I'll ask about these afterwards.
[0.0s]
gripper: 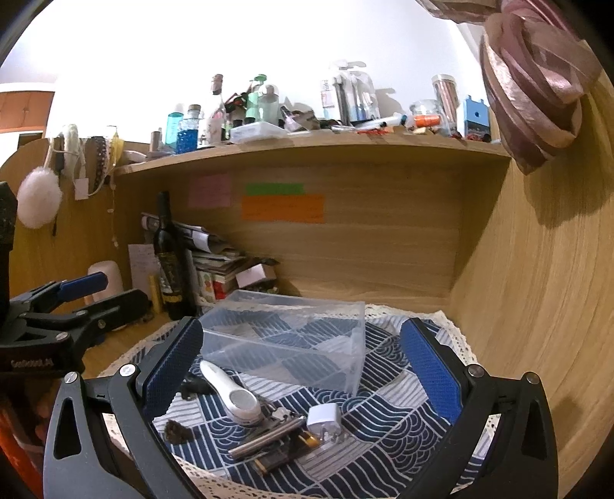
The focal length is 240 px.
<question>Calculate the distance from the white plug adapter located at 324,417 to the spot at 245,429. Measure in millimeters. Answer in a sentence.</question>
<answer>From the white plug adapter located at 324,417 to the spot at 245,429 it is 99 mm.</answer>
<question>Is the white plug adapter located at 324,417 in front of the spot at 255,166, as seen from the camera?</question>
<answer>Yep.</answer>
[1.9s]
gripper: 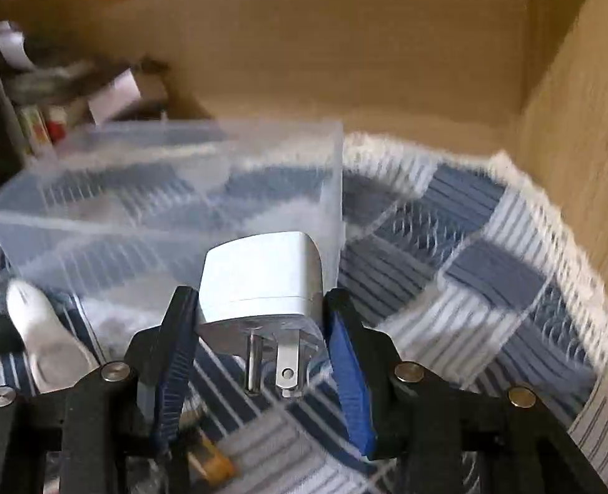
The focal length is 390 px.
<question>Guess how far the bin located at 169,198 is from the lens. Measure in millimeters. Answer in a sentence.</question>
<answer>The bin located at 169,198 is at a depth of 357 mm.</answer>
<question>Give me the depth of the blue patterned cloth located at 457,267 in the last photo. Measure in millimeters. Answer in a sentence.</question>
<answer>The range from the camera to the blue patterned cloth located at 457,267 in the last photo is 276 mm.</answer>
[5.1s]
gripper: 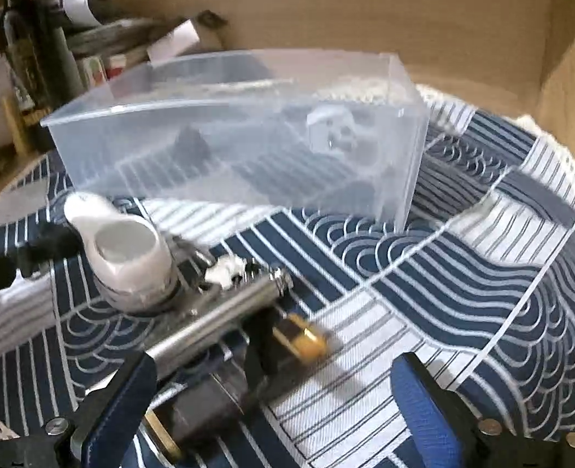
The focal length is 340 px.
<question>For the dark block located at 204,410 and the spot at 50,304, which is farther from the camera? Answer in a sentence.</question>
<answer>Of the dark block located at 204,410 and the spot at 50,304, the one with the larger depth is the spot at 50,304.</answer>
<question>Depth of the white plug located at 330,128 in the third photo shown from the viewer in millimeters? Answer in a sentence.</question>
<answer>The z-distance from the camera to the white plug located at 330,128 in the third photo shown is 167 mm.</answer>
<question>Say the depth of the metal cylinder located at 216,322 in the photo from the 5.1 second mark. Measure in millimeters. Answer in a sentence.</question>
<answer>The depth of the metal cylinder located at 216,322 in the photo from the 5.1 second mark is 137 mm.</answer>
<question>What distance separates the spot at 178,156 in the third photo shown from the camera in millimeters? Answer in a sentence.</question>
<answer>Relative to the camera, the spot at 178,156 in the third photo shown sits at a depth of 199 mm.</answer>
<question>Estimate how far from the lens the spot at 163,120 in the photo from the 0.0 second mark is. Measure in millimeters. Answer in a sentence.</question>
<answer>The z-distance from the camera to the spot at 163,120 in the photo from the 0.0 second mark is 598 mm.</answer>
